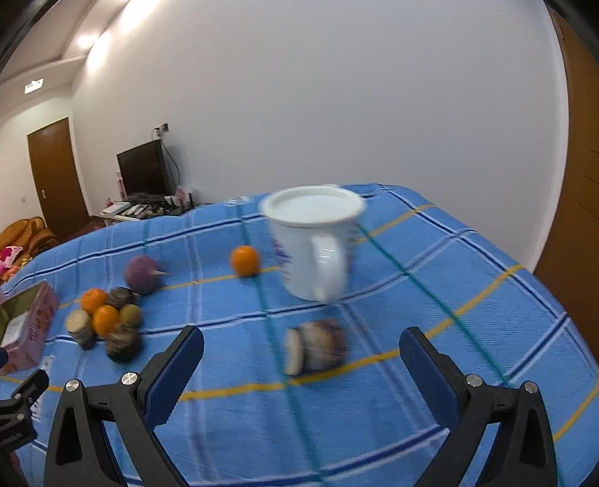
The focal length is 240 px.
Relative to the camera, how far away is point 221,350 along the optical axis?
187 mm

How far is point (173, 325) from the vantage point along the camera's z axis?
8.46 inches

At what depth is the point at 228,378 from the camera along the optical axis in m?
0.16

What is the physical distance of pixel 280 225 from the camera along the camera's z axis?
0.20 metres

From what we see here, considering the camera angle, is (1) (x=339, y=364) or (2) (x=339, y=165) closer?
(1) (x=339, y=364)

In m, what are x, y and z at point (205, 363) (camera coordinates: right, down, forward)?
(-0.082, 0.102, 0.174)

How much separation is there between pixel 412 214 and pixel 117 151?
9.207 feet

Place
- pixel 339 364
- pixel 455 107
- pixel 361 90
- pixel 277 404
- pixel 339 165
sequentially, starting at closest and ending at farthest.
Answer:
pixel 277 404, pixel 339 364, pixel 455 107, pixel 361 90, pixel 339 165

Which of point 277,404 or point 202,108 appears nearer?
point 277,404

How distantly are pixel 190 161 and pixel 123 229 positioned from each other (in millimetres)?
1409

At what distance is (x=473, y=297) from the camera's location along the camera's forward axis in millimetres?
170

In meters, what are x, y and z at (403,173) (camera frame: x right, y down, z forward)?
(0.480, -0.331, 0.997)

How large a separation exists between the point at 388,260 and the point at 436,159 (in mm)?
911

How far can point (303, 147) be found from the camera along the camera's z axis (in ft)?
3.77

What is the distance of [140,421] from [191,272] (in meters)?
0.27

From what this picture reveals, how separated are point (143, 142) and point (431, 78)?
213.4cm

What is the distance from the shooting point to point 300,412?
0.13m

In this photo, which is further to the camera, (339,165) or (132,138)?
(132,138)

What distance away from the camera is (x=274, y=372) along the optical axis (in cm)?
16.7

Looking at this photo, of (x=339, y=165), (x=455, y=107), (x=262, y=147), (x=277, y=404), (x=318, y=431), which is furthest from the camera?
(x=262, y=147)

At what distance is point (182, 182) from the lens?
161.7 centimetres

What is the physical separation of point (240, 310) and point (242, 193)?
4.280ft

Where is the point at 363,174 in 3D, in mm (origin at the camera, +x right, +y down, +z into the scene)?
(308, -337, 1087)
